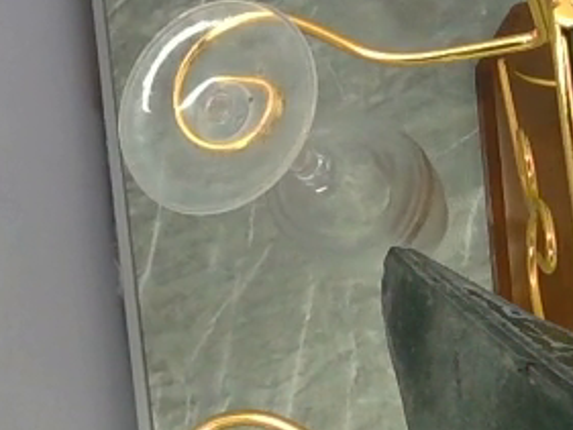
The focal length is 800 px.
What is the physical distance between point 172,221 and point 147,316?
0.228 ft

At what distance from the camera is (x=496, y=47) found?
22.7 centimetres

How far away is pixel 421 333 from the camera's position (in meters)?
0.130

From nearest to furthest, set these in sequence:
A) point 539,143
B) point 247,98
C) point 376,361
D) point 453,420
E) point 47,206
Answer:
point 453,420 → point 247,98 → point 539,143 → point 376,361 → point 47,206

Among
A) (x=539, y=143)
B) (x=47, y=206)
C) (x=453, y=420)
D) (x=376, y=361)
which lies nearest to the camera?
(x=453, y=420)

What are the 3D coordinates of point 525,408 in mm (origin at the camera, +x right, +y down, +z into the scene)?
(26, 22, 96)

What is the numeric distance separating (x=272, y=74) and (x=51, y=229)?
353 mm

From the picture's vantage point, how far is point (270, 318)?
523mm

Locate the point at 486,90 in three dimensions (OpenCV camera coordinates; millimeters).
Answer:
(114, -73, 481)

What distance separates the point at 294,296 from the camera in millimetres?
519

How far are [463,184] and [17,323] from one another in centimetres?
28.7

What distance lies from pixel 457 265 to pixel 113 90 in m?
0.297

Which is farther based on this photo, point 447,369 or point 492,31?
point 492,31

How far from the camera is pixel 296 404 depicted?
506 millimetres

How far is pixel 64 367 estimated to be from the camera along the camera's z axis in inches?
20.77

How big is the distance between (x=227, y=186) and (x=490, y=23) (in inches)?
12.35

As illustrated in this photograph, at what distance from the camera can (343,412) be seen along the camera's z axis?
0.494 meters

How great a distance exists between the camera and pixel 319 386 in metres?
0.502

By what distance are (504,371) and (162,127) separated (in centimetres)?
17.1

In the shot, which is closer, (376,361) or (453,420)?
(453,420)

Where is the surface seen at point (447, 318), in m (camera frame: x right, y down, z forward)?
(0.023, 0.015, 0.120)

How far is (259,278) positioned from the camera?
0.532 metres

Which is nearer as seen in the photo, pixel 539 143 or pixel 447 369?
pixel 447 369
